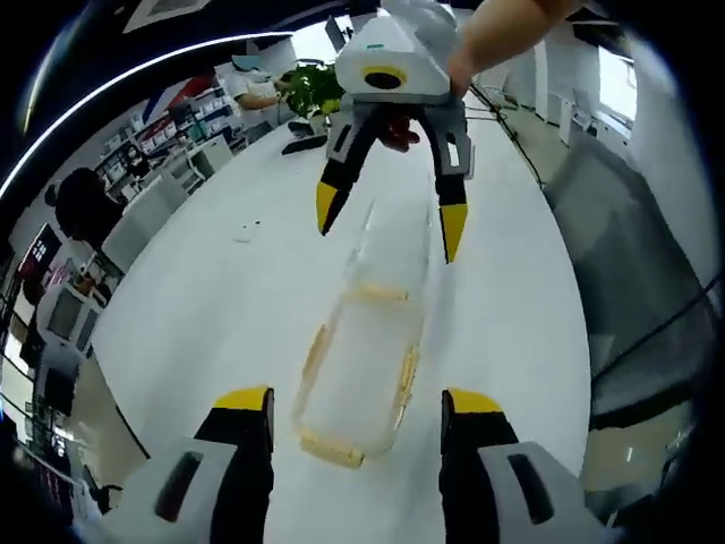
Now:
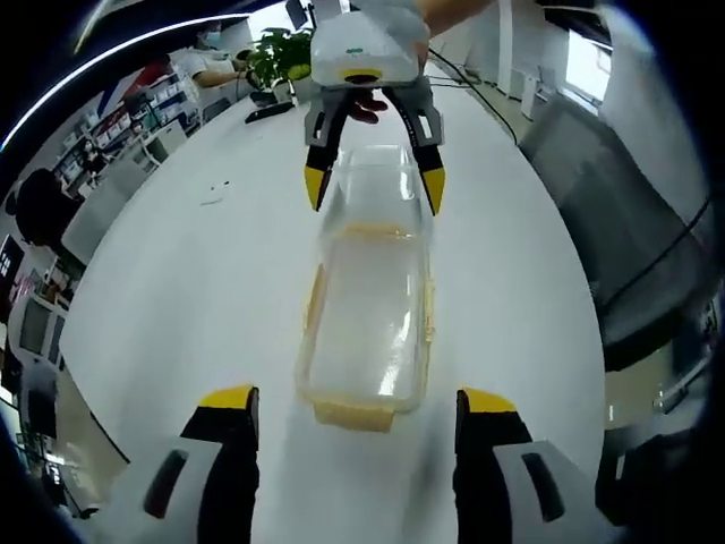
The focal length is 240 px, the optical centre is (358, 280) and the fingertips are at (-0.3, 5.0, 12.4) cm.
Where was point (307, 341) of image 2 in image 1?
[305, 387]
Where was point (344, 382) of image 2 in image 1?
[330, 426]
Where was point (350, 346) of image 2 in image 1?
[339, 397]
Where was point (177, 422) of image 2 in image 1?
[192, 423]
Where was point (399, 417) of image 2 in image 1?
[370, 459]
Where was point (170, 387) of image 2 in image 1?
[191, 394]
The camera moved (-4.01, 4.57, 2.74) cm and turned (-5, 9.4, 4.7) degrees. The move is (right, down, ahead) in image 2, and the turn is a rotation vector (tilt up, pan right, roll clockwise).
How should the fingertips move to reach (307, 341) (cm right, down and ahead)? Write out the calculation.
In image 1: (305, 387)
Lens distortion: small
Corrected for the turn = (305, 387) rotated by (5, -9.4, -4.7) degrees = (273, 373)
Shift in x = 273 - 307 = -34 px
Pixels from centre = 273 - 358 = -85 px
Depth = (focal length * move right - pixels from centre * move ahead) / shift = (240 * (-4.01) - (-85) * 2.74) / (-34) = (-962.4 - (-232.9)) / (-34) = -729.5 / (-34) = 21.5 cm
Right of the camera: about -4.7 cm
Down from the camera: about 5.6 cm
Offset = (right, down, depth) - fingertips = (-4.7, 5.6, 21.5) - (-0.3, 5.0, 12.4) = (-4.4, 0.6, 9.1) cm
Between the fingers? no
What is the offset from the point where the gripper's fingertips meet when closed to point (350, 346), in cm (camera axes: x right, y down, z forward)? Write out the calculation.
In image 1: (339, 397)
Lens distortion: small
Corrected for the turn = (339, 397) rotated by (5, -9.4, -4.7) degrees = (309, 377)
Shift in x = 309 - 350 = -41 px
Pixels from centre = 309 - 358 = -49 px
Depth = (focal length * move right - pixels from centre * move ahead) / shift = (240 * (-4.01) - (-49) * 2.74) / (-41) = (-962.4 - (-134.26)) / (-41) = -828.14 / (-41) = 20.2 cm
Right of the camera = (x - centre x) * depth / focal length = (350 - 358) * 20.2 / 240 = -0.7 cm
Down from the camera = (y - centre y) * depth / focal length = (346 - 280) * 20.2 / 240 = 5.6 cm
Offset = (right, down, depth) - fingertips = (-0.7, 5.6, 20.2) - (-0.3, 5.0, 12.4) = (-0.4, 0.6, 7.8) cm
Between the fingers? no
